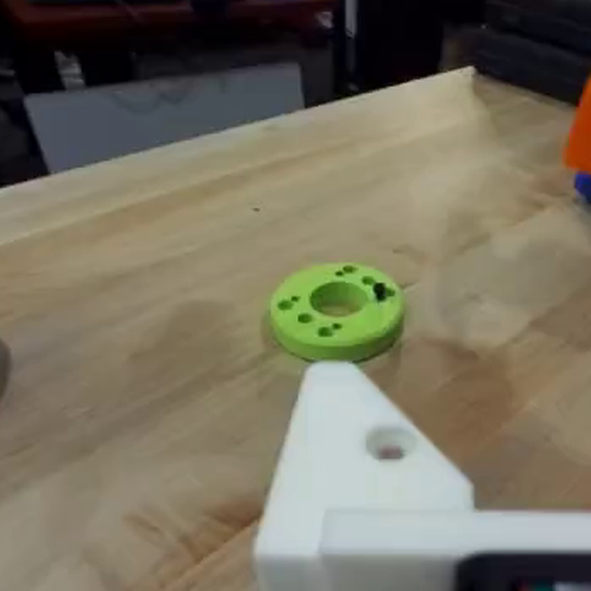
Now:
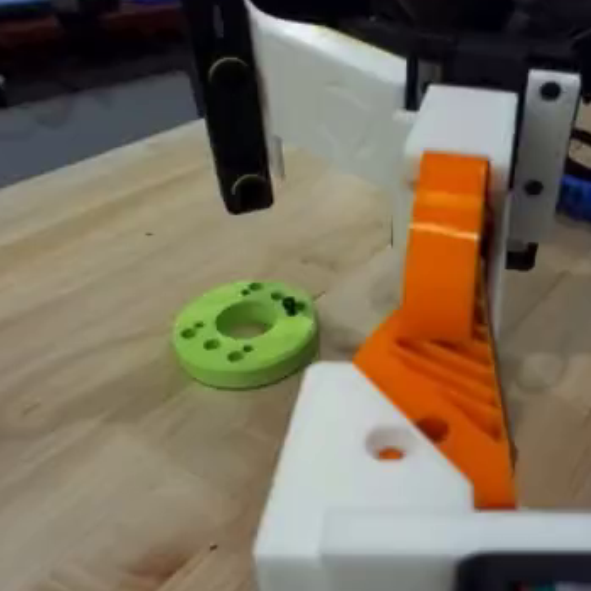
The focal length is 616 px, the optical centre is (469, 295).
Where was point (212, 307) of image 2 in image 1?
[308, 283]
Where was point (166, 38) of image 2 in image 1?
[284, 30]
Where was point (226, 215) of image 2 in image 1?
[328, 200]
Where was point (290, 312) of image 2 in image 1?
[379, 297]
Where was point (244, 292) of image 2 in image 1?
[338, 273]
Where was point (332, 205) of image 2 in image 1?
[426, 201]
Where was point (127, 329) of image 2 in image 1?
[229, 294]
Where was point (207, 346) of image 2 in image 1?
[300, 319]
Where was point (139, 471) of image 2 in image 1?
[228, 426]
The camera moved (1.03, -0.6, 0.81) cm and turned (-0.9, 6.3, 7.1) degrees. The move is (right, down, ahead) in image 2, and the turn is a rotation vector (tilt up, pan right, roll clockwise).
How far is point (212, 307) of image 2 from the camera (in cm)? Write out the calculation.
In image 1: (308, 283)
Lens distortion: small
With the camera's turn undone = (308, 283) rotated by (0.9, -6.3, -7.1) degrees = (232, 298)
Shift in x = 232 - 212 = 20 px
Pixels from centre = 232 - 469 = -237 px
Depth = (focal length * move right - pixels from centre * move ahead) / shift = (616 * 1.03 - (-237) * 0.81) / 20 = (634.48 - (-191.97)) / 20 = 826.45 / 20 = 41.3 cm
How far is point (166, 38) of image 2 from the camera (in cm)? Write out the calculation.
In image 1: (284, 30)
Lens distortion: small
With the camera's turn undone = (284, 30) rotated by (0.9, -6.3, -7.1) degrees = (172, 37)
Shift in x = 172 - 166 = 6 px, too small to triangulate
Estimated depth ≈ 144.8 cm
